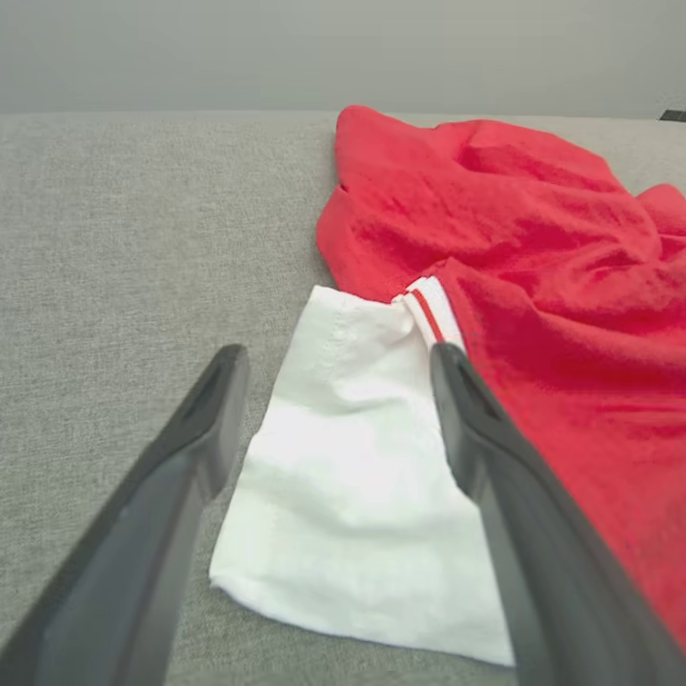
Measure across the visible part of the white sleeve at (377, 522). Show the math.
Actual size ≈ 11.3 cm
Edge pixels: (357, 639), (413, 318)
Apparent size = √((413 - 357)² + (639 - 318)²) = 326 px
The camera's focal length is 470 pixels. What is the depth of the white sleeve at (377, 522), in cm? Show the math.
Depth = focal length · actual size / apparent size = 470 · 11.3 / 326 = 16.3 cm
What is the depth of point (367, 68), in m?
0.571
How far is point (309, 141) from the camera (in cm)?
33.3
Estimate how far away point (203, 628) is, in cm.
14.2
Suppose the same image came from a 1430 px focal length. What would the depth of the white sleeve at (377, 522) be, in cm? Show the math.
Depth = focal length · actual size / apparent size = 1430 · 11.3 / 326 = 49.6 cm
